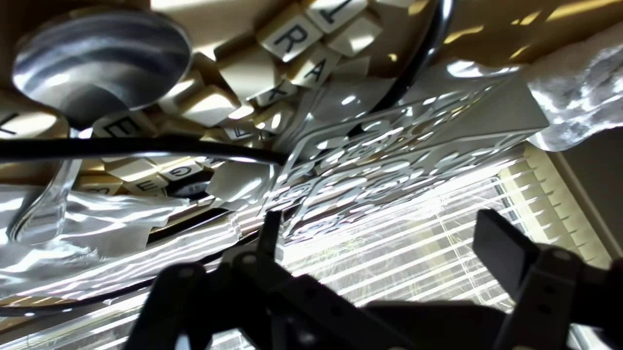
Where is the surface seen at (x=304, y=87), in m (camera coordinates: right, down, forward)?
(-0.004, -0.040, 0.159)

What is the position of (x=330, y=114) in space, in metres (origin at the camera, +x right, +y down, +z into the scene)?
(0.008, -0.031, 0.179)

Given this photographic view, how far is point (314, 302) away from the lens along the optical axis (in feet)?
0.288

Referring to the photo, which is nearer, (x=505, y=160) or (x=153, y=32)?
(x=153, y=32)

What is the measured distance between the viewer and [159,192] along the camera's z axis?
202mm

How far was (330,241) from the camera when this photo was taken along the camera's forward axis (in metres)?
0.503

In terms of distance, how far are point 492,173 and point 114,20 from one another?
1.864 ft

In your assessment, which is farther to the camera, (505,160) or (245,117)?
(505,160)

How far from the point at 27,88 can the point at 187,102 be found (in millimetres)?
49

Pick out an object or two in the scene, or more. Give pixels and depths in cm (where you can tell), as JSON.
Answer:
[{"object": "thin black cable", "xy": [146, 148]}, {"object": "shiny metal spoon", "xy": [102, 58], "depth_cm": 9.6}]

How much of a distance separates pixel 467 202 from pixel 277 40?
48.4 cm

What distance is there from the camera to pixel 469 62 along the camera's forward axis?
0.641ft

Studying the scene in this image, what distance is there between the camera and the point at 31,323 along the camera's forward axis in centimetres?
39.9

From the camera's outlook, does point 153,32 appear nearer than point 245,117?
Yes

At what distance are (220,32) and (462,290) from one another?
49.5 centimetres

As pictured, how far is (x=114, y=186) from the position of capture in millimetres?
179

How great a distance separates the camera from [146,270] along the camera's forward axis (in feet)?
1.158

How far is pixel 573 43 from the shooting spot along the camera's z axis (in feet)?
0.796
